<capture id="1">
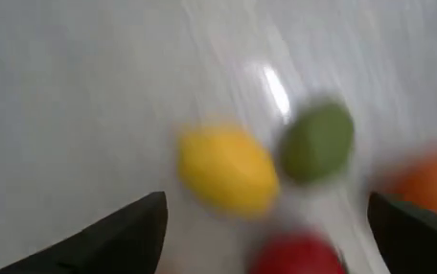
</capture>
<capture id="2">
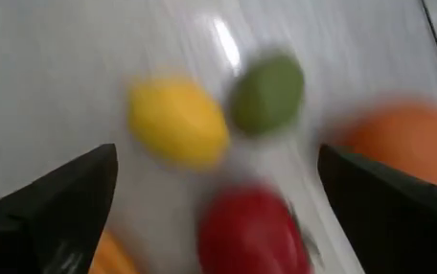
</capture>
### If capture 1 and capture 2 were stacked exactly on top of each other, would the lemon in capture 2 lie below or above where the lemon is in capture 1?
above

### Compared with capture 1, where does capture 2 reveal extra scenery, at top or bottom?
bottom

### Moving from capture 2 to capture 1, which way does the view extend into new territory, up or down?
up

